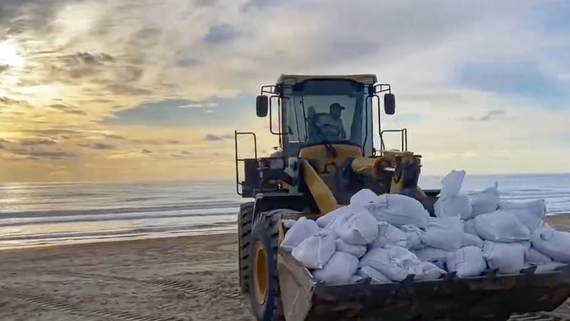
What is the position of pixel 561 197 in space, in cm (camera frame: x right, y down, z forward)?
(1942, 259, 4487)

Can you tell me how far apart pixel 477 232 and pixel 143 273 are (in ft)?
26.6

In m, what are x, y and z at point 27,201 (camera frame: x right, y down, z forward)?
(-20.44, 3.25, 50.79)

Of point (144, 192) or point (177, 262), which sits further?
point (144, 192)

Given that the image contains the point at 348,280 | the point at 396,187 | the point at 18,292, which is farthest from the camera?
the point at 18,292

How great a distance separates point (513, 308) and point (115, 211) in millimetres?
31622

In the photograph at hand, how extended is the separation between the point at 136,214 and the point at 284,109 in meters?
25.4

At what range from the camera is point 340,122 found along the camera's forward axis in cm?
877

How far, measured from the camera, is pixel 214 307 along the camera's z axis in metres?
8.50

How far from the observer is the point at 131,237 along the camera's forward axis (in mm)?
21647

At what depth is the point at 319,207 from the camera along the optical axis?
7486 mm

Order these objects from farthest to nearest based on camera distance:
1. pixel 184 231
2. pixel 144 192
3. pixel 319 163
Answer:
pixel 144 192, pixel 184 231, pixel 319 163

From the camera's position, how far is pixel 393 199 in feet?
18.9

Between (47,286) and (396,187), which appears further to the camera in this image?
(47,286)

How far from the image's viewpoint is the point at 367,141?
885 centimetres

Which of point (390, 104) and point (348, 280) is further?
point (390, 104)

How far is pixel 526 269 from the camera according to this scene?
537cm

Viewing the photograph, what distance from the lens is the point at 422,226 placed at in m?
5.71

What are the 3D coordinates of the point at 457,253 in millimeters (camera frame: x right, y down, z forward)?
(1466, 793, 5436)

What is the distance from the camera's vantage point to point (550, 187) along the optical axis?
65892mm

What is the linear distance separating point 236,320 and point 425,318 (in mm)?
2765

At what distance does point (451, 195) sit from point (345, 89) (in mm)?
3051

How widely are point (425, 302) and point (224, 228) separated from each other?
19.7m
